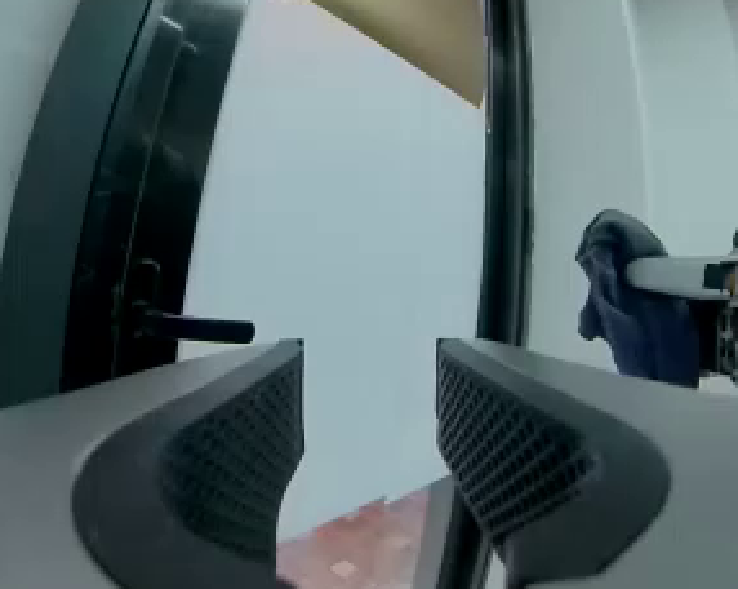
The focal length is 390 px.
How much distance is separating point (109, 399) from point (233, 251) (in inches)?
16.22

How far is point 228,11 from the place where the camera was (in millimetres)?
360

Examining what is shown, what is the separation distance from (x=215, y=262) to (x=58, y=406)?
40.4cm

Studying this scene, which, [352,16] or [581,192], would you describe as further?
[581,192]

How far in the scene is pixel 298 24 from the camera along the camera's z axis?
18.06 inches

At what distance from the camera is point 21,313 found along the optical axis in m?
0.272

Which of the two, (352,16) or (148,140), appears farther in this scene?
(352,16)

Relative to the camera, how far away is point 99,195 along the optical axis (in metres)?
0.303

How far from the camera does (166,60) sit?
1.039 ft

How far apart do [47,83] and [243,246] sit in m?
0.285

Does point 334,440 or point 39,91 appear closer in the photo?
point 39,91

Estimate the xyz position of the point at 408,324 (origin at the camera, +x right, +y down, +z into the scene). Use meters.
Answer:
(0.073, 0.056, 0.742)

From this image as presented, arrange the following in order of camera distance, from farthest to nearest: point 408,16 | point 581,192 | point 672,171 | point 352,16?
point 672,171, point 581,192, point 408,16, point 352,16

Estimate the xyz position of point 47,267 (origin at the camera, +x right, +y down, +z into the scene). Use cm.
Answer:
(-26.9, -0.5, 27.9)

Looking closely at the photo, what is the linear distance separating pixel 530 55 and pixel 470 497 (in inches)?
47.72

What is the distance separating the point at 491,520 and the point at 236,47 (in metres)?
0.513

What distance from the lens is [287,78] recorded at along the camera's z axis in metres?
0.471

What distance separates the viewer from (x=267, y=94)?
1.489 feet

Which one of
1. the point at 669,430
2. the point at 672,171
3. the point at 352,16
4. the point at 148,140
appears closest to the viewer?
the point at 669,430

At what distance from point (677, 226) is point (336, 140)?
1.482 meters

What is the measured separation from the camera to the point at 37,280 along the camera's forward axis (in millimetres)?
275

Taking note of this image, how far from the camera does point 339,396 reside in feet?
2.084

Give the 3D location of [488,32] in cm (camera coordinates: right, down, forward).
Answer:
(34.7, -70.6, 88.5)
